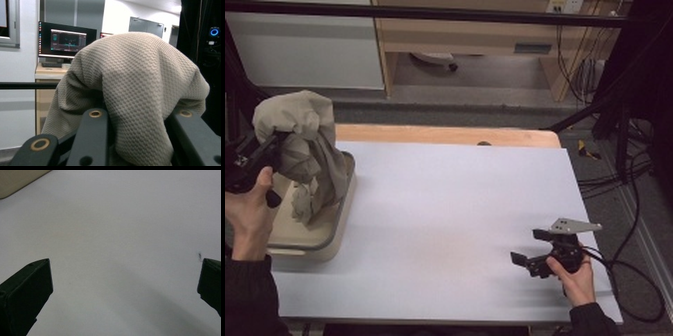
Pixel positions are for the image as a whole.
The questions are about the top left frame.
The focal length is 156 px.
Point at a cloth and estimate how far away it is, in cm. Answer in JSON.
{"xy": [134, 98], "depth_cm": 7.0}
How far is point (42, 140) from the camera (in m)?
0.063
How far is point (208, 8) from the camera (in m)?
1.358
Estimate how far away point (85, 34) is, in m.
1.737
